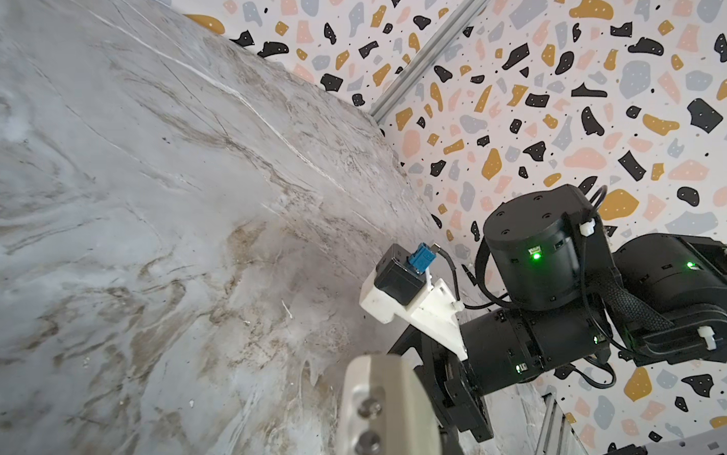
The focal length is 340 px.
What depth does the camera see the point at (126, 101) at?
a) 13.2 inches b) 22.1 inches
a

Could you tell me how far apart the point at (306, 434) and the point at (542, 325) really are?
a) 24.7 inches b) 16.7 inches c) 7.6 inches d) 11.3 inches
c

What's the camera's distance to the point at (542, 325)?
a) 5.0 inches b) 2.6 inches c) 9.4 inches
c

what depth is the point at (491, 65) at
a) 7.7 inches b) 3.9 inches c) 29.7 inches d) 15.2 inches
c

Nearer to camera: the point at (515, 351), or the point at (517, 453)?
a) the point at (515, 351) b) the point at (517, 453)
a

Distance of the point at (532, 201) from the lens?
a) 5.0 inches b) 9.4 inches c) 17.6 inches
b

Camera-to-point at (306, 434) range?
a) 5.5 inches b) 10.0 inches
b

